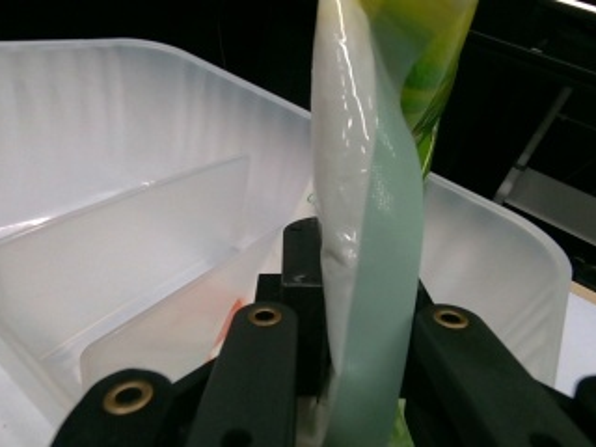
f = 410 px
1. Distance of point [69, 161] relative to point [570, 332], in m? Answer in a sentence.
Between point [570, 332] and point [69, 161], the distance is 0.321 m.
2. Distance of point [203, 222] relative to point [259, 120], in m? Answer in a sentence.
Between point [259, 120] and point [203, 222], the distance is 0.060 m.
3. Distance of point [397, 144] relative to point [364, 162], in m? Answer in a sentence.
Between point [364, 162] and point [397, 144], the distance is 0.007 m.
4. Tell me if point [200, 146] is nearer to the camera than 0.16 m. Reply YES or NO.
NO
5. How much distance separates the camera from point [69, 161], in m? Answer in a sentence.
The z-distance from the camera to point [69, 161] is 0.218 m.
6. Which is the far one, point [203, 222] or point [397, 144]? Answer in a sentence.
Between point [203, 222] and point [397, 144], the greater distance from the camera belongs to point [203, 222].
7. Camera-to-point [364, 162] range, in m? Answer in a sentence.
The estimated depth of point [364, 162] from the camera is 0.067 m.
